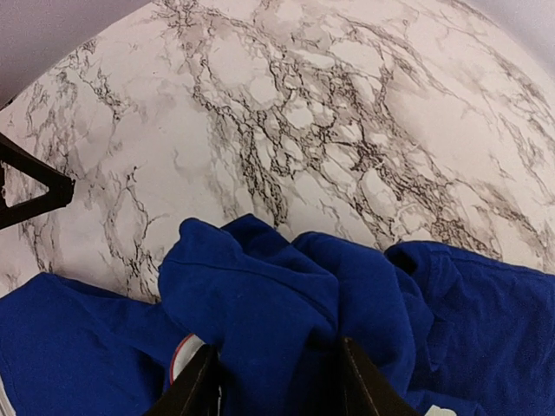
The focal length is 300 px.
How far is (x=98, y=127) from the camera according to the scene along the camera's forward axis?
257 mm

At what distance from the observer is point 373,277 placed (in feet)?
0.37

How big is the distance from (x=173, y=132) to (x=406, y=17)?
0.29m

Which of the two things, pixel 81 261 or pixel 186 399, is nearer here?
pixel 186 399

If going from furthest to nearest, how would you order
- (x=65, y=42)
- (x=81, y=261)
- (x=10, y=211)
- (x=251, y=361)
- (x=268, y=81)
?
(x=65, y=42), (x=268, y=81), (x=81, y=261), (x=10, y=211), (x=251, y=361)

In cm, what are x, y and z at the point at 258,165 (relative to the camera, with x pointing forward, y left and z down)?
(22.9, 0.9, -3.1)

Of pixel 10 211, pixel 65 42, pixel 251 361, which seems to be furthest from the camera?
pixel 65 42

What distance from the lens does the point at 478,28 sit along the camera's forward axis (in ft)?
0.90

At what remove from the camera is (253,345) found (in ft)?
0.28

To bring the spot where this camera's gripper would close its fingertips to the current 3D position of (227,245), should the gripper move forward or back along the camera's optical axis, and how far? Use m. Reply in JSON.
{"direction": "forward", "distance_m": 0.024}

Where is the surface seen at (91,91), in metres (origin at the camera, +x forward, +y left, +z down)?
(0.276, 0.199, -0.128)

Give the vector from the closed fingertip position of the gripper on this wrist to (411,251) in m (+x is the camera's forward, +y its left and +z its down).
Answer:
(0.081, -0.088, -0.023)

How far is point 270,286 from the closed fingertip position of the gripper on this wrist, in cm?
2.5

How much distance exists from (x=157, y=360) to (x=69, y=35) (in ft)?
1.43

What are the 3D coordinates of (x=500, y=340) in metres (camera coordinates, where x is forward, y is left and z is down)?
(0.164, -0.175, 0.102)

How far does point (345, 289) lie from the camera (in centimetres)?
11.0

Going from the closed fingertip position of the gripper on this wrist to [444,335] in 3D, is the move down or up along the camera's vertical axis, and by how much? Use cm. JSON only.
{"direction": "down", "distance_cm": 3.8}

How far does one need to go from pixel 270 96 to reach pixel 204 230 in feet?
0.54

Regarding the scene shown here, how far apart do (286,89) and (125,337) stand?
0.777 feet

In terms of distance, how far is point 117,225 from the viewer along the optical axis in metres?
0.22

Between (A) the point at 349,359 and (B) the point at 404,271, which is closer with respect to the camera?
(A) the point at 349,359

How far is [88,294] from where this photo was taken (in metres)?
0.19

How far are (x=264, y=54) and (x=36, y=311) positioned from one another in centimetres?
32.2

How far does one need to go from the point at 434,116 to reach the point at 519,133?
103mm

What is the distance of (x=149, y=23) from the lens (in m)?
0.31

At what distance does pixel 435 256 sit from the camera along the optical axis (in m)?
0.18

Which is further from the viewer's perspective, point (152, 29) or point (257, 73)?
point (152, 29)
